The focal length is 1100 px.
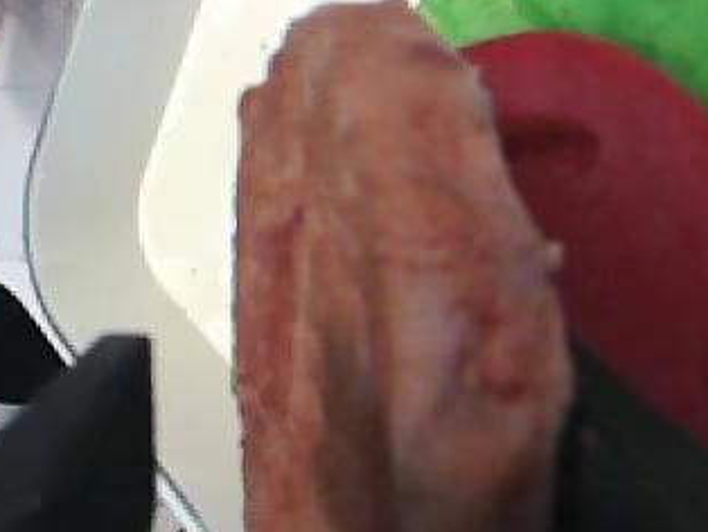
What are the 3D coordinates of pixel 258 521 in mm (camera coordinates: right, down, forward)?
(-10, 26, 117)

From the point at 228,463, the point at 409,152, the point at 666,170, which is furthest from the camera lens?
the point at 228,463

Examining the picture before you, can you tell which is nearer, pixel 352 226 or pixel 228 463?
pixel 352 226

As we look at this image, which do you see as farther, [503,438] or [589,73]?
[589,73]

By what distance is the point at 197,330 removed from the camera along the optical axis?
249mm

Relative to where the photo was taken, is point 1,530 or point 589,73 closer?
point 1,530

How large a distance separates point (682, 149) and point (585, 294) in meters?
0.02

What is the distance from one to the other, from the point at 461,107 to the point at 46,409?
0.154ft

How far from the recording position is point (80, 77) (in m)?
0.24

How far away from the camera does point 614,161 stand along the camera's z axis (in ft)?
0.44

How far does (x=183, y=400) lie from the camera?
0.772 ft

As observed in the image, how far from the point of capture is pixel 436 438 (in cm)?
9.8

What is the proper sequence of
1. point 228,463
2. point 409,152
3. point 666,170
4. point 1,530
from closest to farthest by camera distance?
1. point 1,530
2. point 409,152
3. point 666,170
4. point 228,463

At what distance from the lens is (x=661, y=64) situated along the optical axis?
141 mm

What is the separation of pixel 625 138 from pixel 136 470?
69 mm

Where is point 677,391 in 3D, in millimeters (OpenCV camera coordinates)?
(38, 14, 130)

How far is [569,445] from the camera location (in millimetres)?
101

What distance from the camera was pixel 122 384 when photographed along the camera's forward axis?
10.5cm

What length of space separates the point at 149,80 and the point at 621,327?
0.467 feet

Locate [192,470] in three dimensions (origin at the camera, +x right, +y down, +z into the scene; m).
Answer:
(-0.032, 0.041, 0.223)

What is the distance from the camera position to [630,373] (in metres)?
0.13

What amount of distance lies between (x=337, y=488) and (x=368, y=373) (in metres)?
0.01

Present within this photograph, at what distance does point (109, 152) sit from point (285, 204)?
5.74 inches
